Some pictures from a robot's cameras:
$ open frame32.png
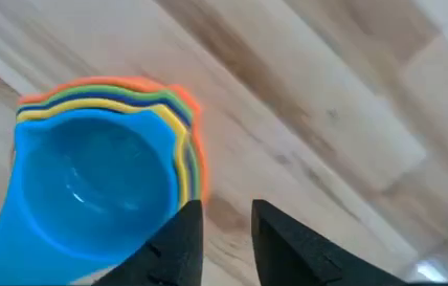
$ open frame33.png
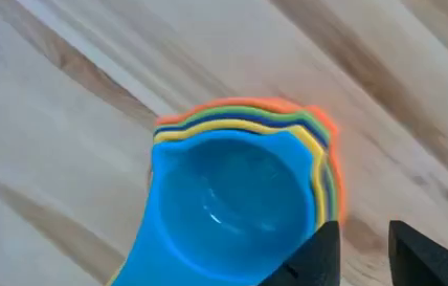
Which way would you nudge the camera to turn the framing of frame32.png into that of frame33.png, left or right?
Left.
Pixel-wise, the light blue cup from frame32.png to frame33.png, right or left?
Right.
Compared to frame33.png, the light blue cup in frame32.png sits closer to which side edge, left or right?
Left.
